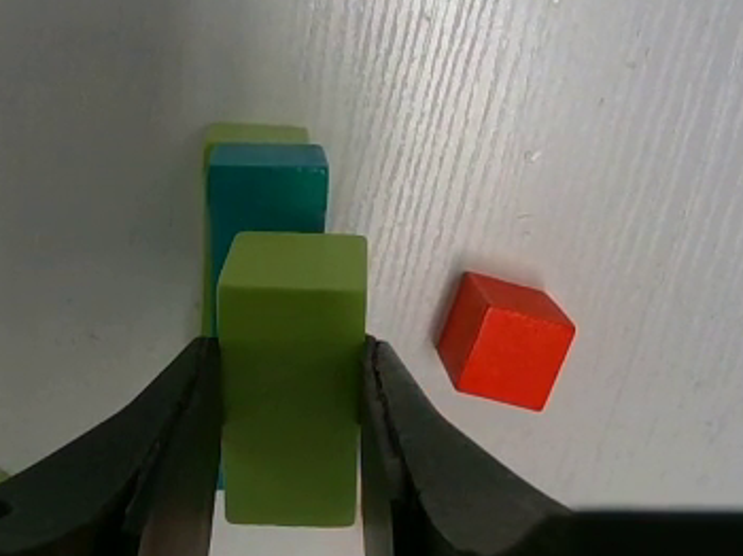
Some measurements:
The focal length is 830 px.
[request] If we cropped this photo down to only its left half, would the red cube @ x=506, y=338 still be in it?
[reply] No.
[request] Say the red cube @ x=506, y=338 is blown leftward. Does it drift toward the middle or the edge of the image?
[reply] The middle.
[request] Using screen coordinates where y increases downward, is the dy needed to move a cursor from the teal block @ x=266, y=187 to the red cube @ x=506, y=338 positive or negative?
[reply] Positive.
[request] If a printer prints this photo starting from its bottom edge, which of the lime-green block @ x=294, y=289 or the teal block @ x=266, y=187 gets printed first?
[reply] The lime-green block.
